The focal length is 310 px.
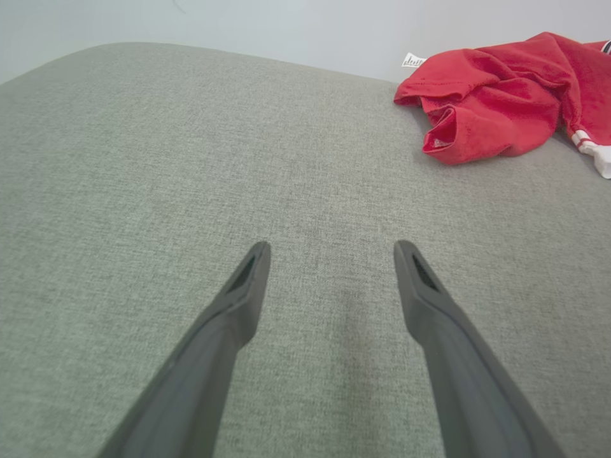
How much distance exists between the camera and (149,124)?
0.708 feet

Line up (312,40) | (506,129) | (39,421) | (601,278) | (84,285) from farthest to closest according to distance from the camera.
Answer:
1. (312,40)
2. (506,129)
3. (601,278)
4. (84,285)
5. (39,421)

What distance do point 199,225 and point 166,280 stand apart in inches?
1.29

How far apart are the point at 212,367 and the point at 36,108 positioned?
0.860 feet

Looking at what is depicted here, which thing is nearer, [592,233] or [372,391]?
[372,391]

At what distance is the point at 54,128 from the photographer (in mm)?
208

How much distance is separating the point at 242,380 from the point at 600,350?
0.167 m

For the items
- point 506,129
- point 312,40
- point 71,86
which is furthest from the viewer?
point 312,40

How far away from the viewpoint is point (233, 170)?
0.617ft

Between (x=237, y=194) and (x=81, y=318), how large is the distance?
0.091 metres

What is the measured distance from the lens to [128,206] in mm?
163

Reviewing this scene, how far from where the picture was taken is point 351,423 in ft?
0.359

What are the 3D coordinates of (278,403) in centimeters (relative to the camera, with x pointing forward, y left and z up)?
(11.2, 1.0, -6.5)

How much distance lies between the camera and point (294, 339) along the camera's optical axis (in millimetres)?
126

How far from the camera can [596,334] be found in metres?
0.135

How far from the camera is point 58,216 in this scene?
156mm

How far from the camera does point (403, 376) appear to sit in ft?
0.393

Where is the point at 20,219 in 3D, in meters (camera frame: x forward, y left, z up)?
(0.154, 0.139, 0.005)

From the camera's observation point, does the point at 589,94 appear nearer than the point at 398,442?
No

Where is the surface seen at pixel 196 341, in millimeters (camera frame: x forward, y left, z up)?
(71, 25, -26)

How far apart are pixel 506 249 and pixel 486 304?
0.142 feet

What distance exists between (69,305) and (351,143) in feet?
0.603

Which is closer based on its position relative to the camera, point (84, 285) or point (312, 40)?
point (84, 285)
